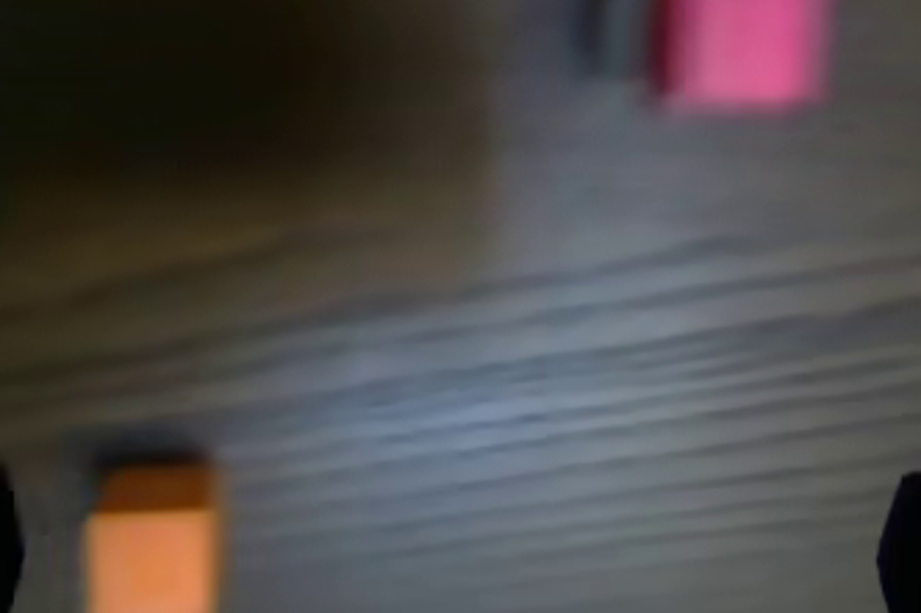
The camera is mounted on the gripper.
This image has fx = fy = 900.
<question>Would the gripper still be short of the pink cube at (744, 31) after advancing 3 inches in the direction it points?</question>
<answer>yep</answer>
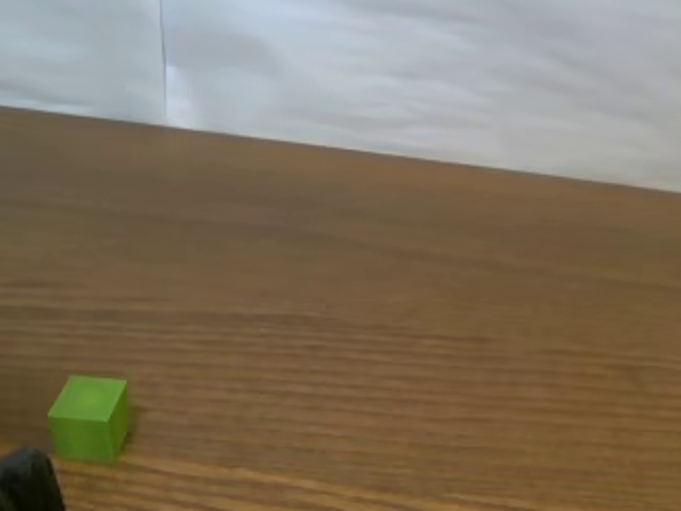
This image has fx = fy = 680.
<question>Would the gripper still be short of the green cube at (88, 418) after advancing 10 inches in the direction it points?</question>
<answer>nope</answer>
